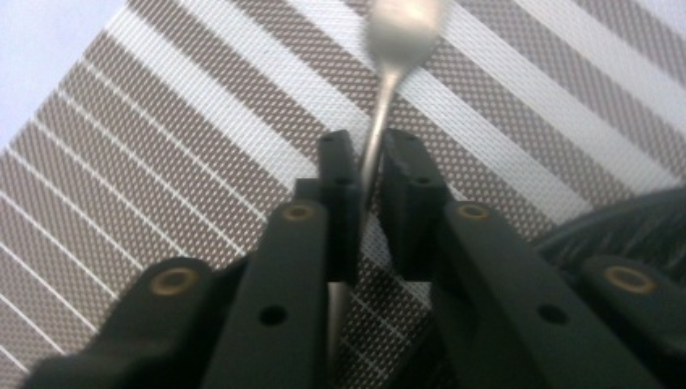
Depth to the brown-and-white striped placemat at (201, 146), please. (in cm)
11.1 cm from the camera.

Depth to the thin silver utensil at (381, 122), please. (in cm)
10.5 cm from the camera.

Depth to the surface at (209, 41), please. (in cm)
11.2 cm from the camera.

